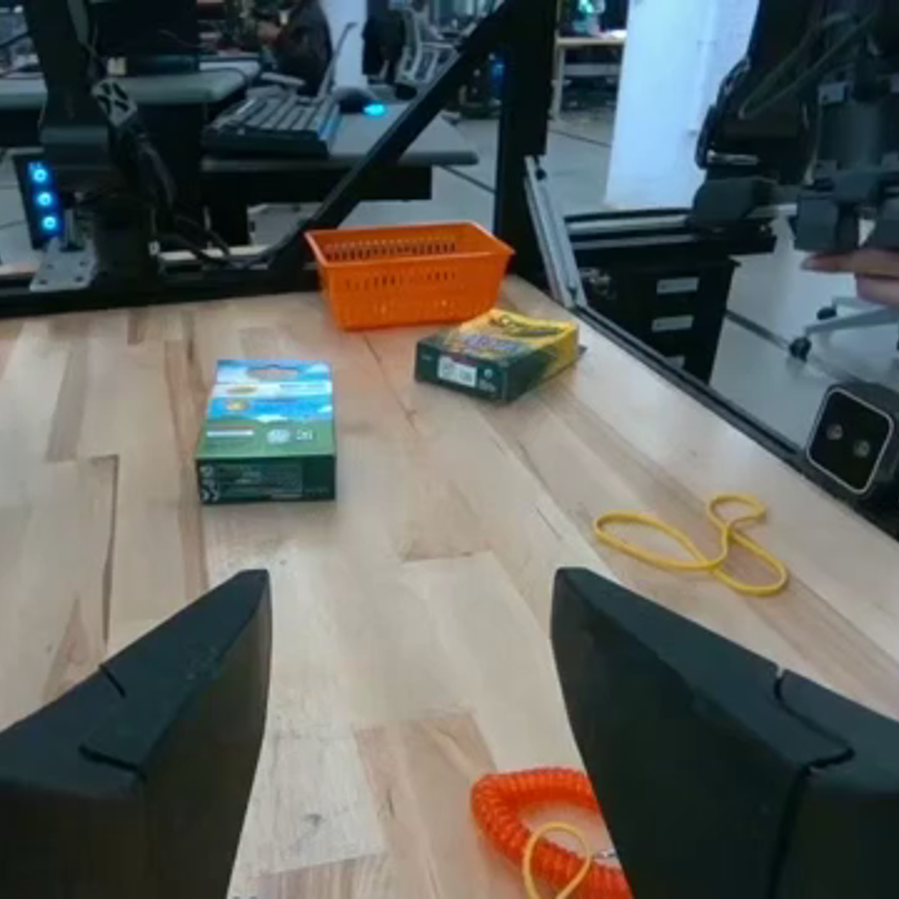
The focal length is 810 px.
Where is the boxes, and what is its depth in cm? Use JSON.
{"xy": [265, 428], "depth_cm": 44.2}
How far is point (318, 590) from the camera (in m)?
0.36
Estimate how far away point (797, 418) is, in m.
2.46
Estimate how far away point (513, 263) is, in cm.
77.3
